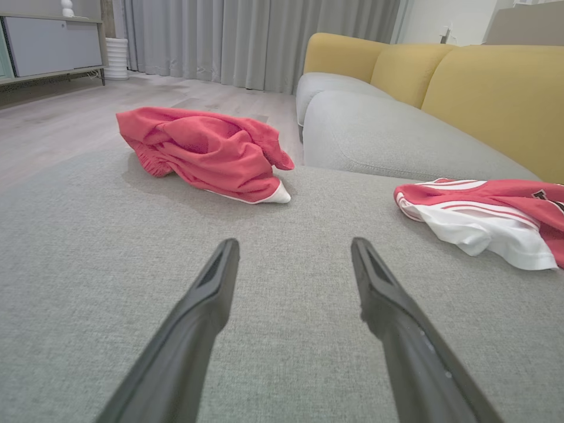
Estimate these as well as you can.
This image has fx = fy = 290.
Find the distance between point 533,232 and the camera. The camera is 10.3 inches from point 533,232.
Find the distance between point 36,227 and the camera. The camera is 9.5 inches from point 36,227.
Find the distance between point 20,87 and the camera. The camera is 86.6 inches from point 20,87.
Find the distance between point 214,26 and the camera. The camera is 130.1 inches from point 214,26.
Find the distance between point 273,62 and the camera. The camera is 135.9 inches from point 273,62.
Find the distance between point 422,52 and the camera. The camera is 65.7 inches from point 422,52.
